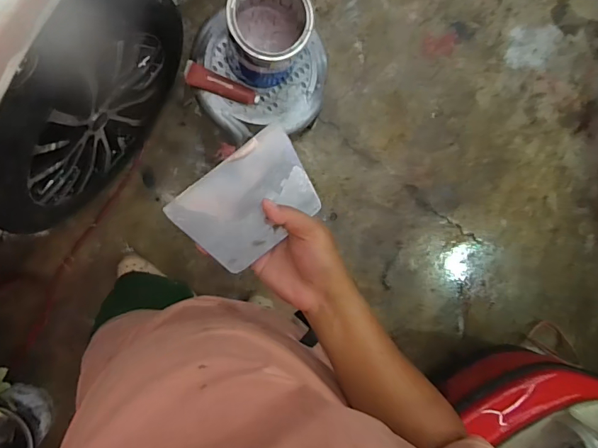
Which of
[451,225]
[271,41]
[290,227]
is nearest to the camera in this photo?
[290,227]

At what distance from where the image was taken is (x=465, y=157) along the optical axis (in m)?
1.64

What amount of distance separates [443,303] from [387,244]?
0.32 m

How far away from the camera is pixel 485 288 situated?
5.584 feet

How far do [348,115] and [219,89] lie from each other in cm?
59.5

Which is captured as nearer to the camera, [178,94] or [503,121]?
[178,94]

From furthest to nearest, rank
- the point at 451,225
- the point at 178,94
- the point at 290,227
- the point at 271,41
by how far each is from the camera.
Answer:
the point at 451,225, the point at 178,94, the point at 271,41, the point at 290,227

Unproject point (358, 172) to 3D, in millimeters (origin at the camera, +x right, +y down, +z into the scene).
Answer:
(205, -178, 1554)

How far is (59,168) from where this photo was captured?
1.04m

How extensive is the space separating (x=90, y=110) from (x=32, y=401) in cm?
88.9

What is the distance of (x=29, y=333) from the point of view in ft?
4.51

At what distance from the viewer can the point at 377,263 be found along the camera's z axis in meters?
1.56

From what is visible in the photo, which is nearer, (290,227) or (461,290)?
(290,227)

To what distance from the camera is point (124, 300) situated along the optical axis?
0.96 meters

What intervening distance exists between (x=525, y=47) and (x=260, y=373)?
1628 millimetres

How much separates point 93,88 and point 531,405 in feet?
5.35

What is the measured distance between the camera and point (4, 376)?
135.9cm

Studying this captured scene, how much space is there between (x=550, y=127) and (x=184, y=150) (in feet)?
4.38

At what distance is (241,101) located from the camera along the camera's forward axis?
1.02 m

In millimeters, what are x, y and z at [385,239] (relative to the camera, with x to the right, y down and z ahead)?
(301, 56, 1549)

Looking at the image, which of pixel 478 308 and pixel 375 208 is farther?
pixel 478 308

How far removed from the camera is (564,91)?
65.53 inches

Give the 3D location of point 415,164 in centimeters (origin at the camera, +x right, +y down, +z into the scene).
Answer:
(41.5, -21.0, 160.1)
